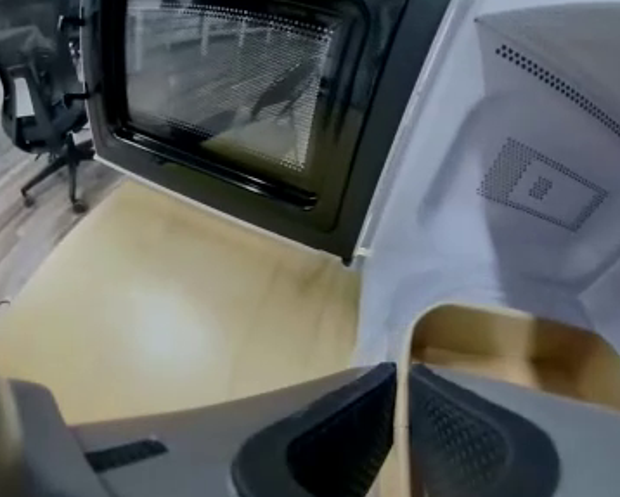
(1) Where along the depth axis is the point at (272, 28), counting from the camera? (Unit: centimeters)
Solution: around 16 centimetres
(2) How far is the point at (312, 96) located from the point at (555, 257)? (Unit: centimeters)
Solution: around 28 centimetres
(3) How far is the food container at pixel (537, 352) away from the point at (345, 329)? (Unit: centimeters)
If it isn't there, say 'skip'.
Solution: around 15 centimetres
